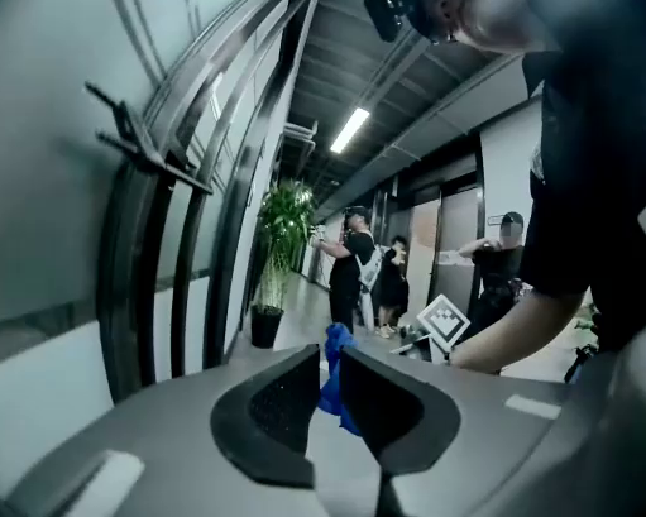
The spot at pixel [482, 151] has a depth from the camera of six feet.
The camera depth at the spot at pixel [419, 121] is seven feet.
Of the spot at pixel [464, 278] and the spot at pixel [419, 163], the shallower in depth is the spot at pixel [464, 278].
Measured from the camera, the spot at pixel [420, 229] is eleven feet away.
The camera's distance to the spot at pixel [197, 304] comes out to three feet.
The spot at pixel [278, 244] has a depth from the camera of six feet.
